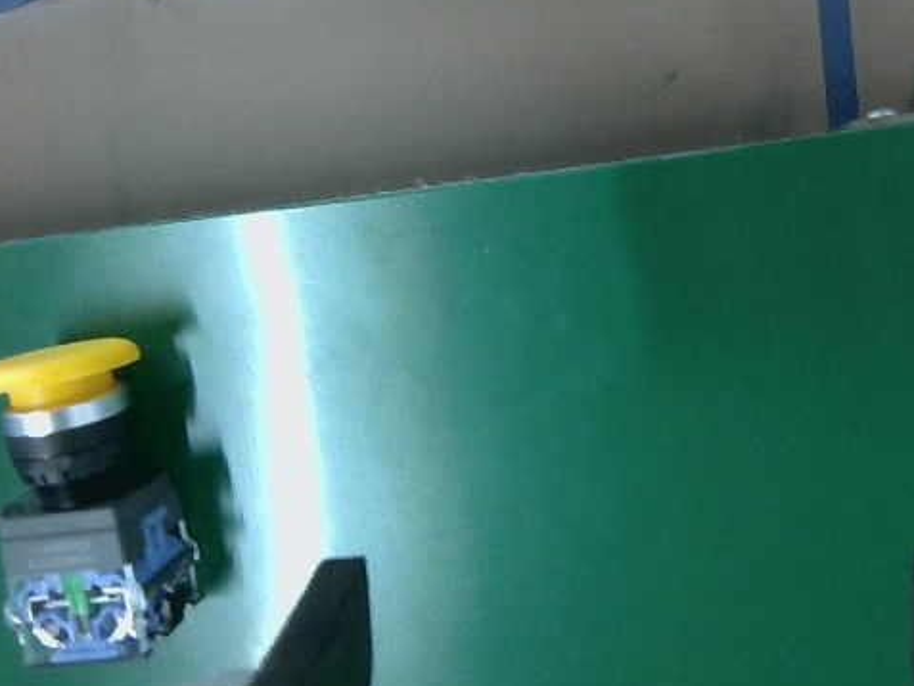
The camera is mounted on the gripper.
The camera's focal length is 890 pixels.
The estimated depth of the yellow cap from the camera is 23.0 cm.
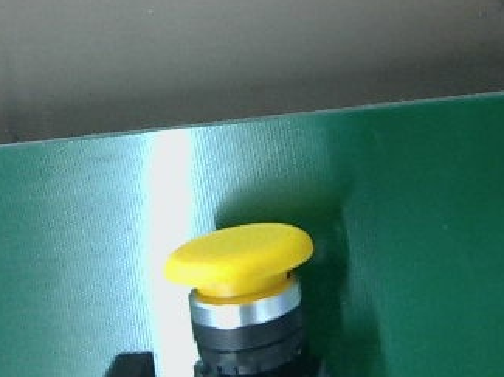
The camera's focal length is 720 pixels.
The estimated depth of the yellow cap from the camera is 18.1 cm.
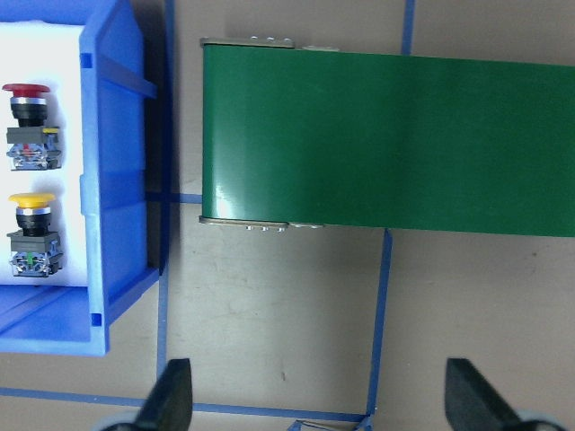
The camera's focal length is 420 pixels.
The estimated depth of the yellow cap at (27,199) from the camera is 39.2 cm.
